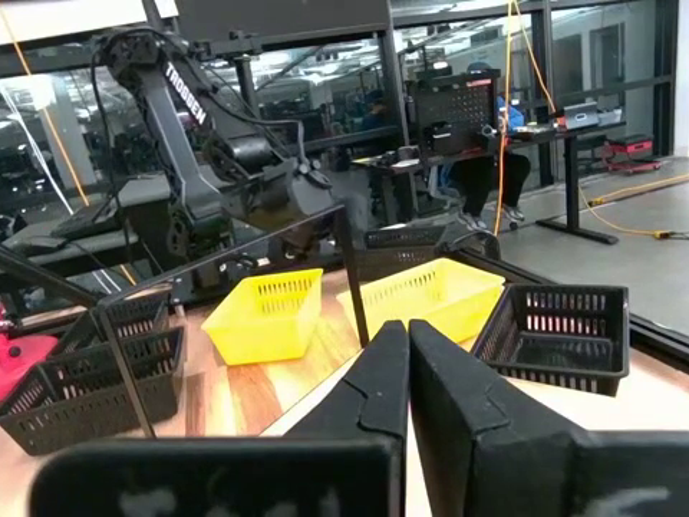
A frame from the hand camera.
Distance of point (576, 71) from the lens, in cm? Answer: That's 471.1 cm.
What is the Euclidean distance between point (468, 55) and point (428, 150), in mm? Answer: Around 2339 mm, point to point.
